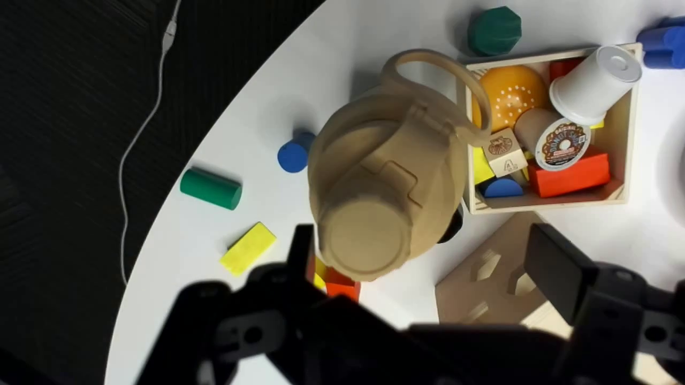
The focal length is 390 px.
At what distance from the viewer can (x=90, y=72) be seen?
122.3 centimetres

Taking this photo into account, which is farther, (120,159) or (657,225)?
(120,159)

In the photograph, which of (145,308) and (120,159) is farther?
(120,159)

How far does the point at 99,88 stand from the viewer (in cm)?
123.7

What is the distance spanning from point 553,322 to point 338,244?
225mm

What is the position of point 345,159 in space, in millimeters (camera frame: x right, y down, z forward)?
(0, -17, 195)

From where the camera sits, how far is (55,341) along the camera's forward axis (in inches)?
63.11

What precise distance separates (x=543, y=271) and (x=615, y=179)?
25.7cm

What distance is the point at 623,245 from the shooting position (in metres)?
0.405

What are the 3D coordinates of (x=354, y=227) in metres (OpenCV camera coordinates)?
(0.003, 0.014, 0.159)

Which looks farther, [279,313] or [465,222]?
[465,222]

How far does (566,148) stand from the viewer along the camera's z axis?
1.083ft

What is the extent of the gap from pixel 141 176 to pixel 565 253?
1.412 m

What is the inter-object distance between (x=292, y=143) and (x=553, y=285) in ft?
0.869

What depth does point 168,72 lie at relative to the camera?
3.915 feet

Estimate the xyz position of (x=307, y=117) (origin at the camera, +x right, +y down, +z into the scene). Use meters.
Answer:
(-0.040, -0.080, 0.410)

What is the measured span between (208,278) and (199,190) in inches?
5.02

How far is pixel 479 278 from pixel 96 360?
178.6 cm

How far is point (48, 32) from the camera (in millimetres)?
1196

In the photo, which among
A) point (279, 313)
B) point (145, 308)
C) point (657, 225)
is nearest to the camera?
point (279, 313)

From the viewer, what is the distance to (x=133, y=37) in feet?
3.840

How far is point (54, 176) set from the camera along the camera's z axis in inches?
53.44

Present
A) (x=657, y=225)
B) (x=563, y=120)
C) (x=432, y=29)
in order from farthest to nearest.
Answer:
(x=657, y=225), (x=432, y=29), (x=563, y=120)
